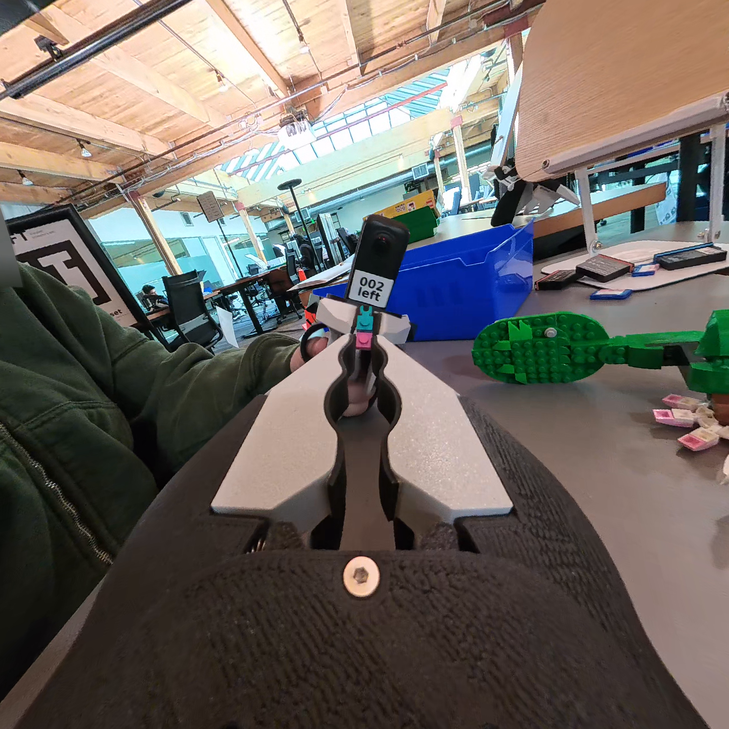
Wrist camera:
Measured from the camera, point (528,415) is 23.0 centimetres away.
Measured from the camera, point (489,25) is 420.7 centimetres away.
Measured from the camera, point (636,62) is 36.3 centimetres away.
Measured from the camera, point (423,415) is 8.8 centimetres away.
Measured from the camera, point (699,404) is 18.0 centimetres away.
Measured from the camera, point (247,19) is 342.1 centimetres away.
